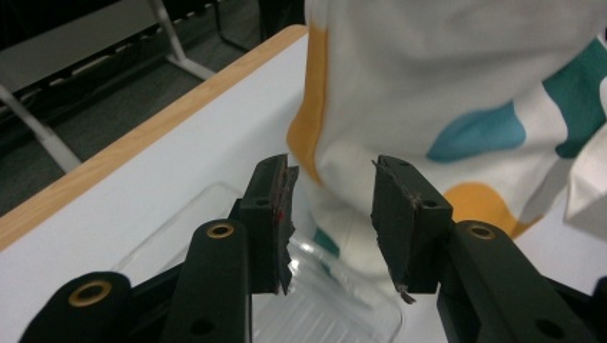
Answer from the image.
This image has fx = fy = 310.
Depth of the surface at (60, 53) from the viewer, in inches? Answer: about 54.4 inches
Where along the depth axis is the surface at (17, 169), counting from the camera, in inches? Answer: about 52.6 inches
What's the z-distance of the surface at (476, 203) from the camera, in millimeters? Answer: about 199 millimeters
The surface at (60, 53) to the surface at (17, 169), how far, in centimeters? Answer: about 54.3 centimeters
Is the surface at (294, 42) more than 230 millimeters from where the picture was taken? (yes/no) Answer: yes
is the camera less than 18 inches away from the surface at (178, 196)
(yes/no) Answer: yes
